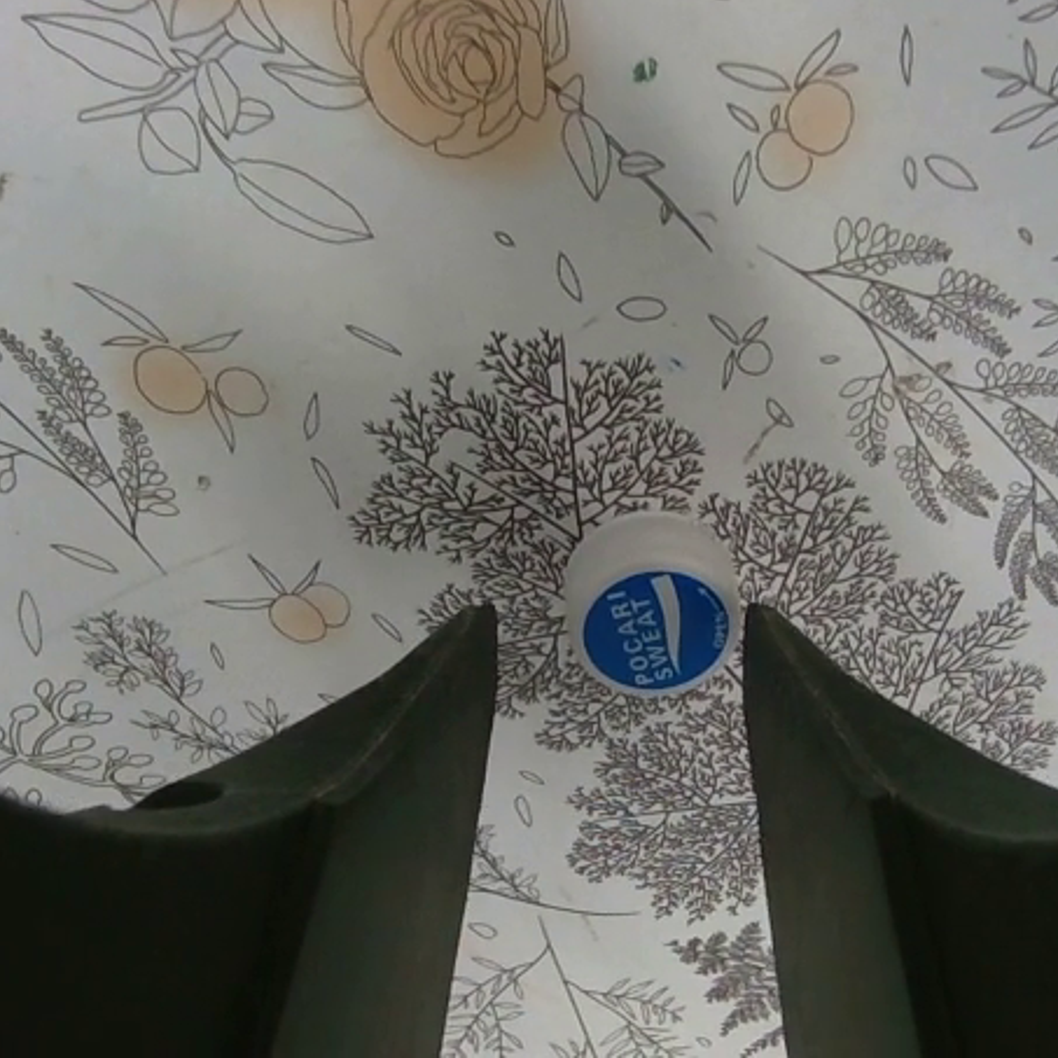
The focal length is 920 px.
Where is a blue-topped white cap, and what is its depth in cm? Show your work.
Location: (650, 580)
Endpoints: (652, 512), (652, 694)
Span in pixels = 694 − 512 = 182 px
Physical span ≈ 3.1 cm
Depth = focal length × physical span ÷ span in pixels = 920 × 3.1 ÷ 182 = 15.7 cm
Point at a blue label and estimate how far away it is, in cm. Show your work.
Location: (659, 624)
Endpoints: (585, 631), (727, 631)
Span in pixels = 727 − 585 = 142 px
Physical span ≈ 2.4 cm
Depth = focal length × physical span ÷ span in pixels = 920 × 2.4 ÷ 142 = 15.5 cm
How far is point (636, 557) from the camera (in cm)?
15.0
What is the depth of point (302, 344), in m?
0.142
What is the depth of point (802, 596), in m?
0.171
